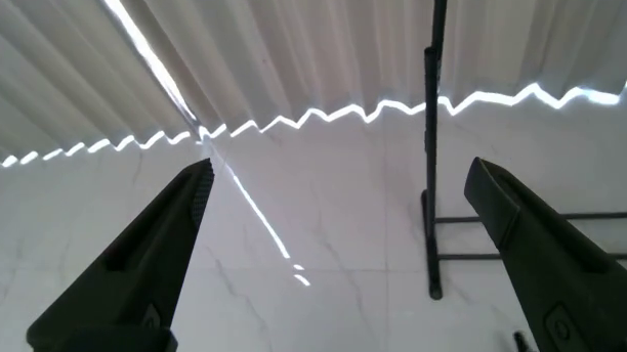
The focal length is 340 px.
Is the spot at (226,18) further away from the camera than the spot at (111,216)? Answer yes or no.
no
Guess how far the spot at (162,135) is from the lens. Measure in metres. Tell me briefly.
I'd say 1.85 metres.
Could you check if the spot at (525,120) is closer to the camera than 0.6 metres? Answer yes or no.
no
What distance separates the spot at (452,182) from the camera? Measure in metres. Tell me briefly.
It's roughly 1.27 metres from the lens.
